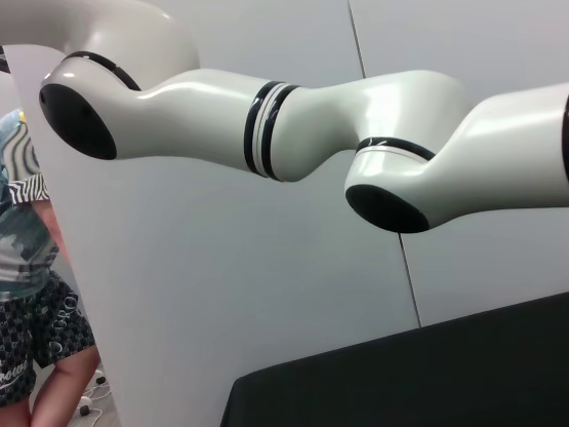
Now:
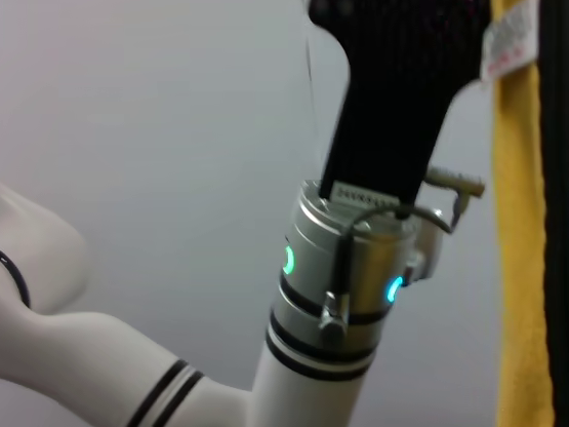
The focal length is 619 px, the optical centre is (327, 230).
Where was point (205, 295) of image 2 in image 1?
hidden
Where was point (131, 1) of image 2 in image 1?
out of view
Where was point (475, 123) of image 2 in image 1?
out of view
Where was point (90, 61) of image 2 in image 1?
out of view
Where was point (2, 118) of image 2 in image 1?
out of view
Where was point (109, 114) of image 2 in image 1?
out of view
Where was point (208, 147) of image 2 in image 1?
out of view
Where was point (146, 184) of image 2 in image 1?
[178, 18]
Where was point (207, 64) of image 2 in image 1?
out of view
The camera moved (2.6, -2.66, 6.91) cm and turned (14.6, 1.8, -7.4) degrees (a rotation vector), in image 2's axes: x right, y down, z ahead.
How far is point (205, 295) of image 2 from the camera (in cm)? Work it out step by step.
Same point in image 1: hidden, so can't triangulate
Depth ≈ 67.4 cm
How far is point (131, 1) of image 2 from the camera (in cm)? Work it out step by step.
Same point in image 1: out of view, so can't triangulate
Depth ≈ 71.2 cm
